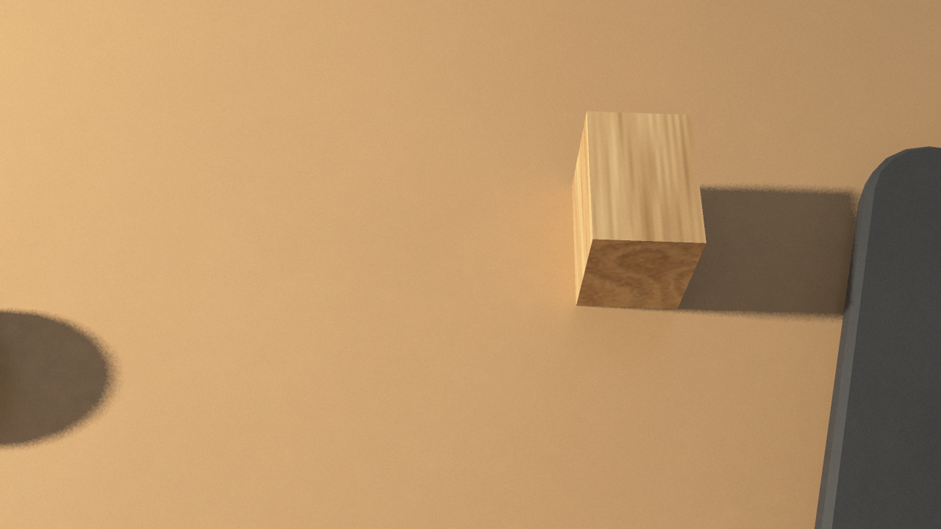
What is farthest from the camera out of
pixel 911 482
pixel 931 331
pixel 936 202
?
pixel 936 202

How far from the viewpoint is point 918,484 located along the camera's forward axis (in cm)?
25.4

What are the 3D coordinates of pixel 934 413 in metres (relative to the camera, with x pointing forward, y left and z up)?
(0.264, -0.125, -0.040)

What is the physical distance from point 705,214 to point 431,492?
12.3 cm

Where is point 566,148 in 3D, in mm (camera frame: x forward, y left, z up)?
(319, -31, 38)

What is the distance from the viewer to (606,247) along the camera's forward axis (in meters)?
0.261

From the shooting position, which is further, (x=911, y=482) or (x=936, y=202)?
(x=936, y=202)

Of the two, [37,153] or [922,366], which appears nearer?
[922,366]

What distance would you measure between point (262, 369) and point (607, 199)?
0.107m

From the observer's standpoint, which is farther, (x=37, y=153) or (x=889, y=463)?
(x=37, y=153)

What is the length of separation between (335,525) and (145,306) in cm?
8.7

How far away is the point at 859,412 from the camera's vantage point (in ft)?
0.864

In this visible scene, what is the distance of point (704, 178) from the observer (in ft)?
1.031

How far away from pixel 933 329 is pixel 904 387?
22 millimetres

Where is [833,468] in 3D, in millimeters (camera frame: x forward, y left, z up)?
(256, -95, -53)

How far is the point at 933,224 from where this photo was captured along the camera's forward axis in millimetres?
295

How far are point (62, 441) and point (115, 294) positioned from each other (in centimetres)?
4.6

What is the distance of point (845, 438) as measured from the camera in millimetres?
259

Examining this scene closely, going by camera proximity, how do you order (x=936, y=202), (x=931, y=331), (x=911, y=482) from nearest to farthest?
(x=911, y=482) → (x=931, y=331) → (x=936, y=202)

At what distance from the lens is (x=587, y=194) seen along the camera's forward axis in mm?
273

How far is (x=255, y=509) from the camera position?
0.840 feet

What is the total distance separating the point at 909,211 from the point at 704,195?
6.1 cm

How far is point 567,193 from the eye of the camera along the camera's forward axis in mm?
310
